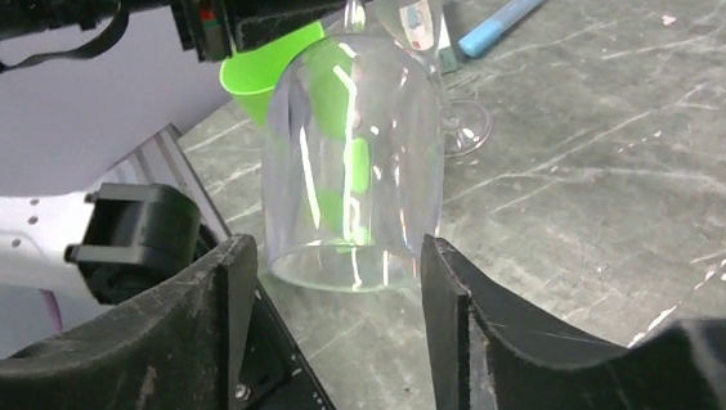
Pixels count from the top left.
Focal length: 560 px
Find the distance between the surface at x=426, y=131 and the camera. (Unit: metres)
About 0.212 metres from the camera.
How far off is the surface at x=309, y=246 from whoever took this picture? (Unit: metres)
Around 0.191 metres.
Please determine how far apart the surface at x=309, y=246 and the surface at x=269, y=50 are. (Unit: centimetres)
It's about 26.4 centimetres.
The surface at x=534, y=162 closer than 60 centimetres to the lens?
Yes.
